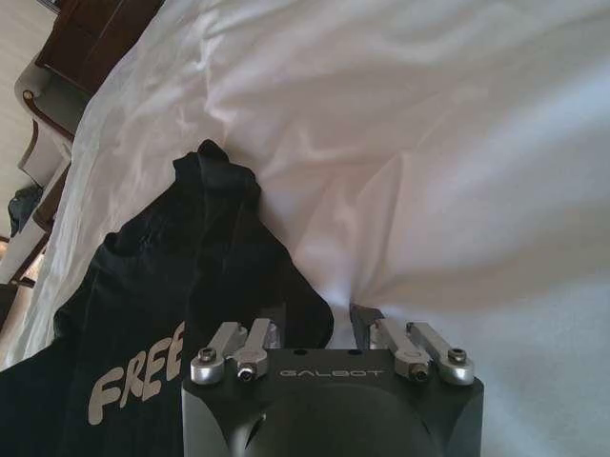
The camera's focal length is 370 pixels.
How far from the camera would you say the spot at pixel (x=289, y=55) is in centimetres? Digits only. 38.0
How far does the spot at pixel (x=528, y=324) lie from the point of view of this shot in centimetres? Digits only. 14.7
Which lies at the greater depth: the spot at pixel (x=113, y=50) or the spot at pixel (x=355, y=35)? spot at pixel (x=113, y=50)
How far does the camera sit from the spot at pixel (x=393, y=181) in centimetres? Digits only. 21.7
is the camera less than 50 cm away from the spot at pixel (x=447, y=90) yes
